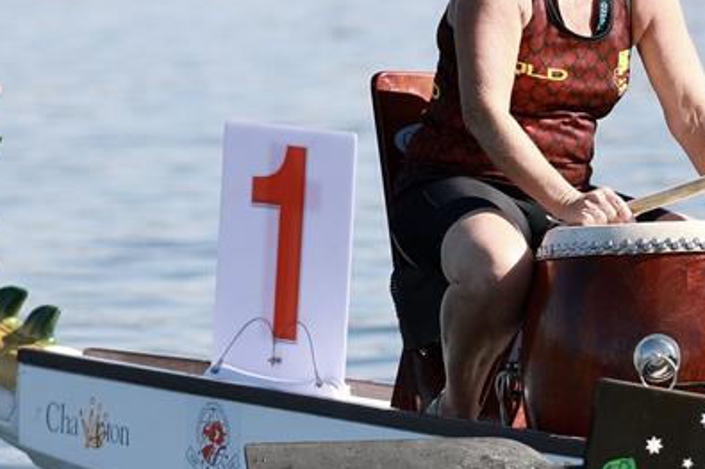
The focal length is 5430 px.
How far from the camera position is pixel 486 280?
13763 mm

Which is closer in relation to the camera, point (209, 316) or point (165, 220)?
point (209, 316)

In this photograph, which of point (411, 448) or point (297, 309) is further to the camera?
point (297, 309)

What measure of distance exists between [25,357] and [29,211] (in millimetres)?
14391

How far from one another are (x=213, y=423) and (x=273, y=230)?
0.63m

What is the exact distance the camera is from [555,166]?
14.4 metres

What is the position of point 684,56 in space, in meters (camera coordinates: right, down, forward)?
(0.89, -0.48, 14.62)

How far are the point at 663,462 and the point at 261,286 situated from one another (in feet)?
11.2

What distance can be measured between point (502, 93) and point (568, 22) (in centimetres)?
34

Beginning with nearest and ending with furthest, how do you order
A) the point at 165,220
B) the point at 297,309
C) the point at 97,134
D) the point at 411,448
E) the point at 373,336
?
the point at 411,448
the point at 297,309
the point at 373,336
the point at 165,220
the point at 97,134

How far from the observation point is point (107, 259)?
2804 cm

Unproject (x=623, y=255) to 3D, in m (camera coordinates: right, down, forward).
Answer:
(0.67, 0.05, 13.42)

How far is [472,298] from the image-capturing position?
13.8 metres

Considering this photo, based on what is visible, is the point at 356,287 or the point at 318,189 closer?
the point at 318,189

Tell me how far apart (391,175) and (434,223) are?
4.38 feet

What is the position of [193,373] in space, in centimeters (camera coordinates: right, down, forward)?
(-49, 43, 1667)

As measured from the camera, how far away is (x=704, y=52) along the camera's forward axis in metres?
47.2

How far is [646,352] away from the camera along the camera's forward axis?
1339 cm

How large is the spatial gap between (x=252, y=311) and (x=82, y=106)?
87.2 ft

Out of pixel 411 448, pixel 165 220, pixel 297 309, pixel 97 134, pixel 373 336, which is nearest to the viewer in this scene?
pixel 411 448

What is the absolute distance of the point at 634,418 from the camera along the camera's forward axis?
12389 millimetres

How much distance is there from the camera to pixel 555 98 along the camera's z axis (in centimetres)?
1419

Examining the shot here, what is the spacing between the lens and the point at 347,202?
15.2 meters
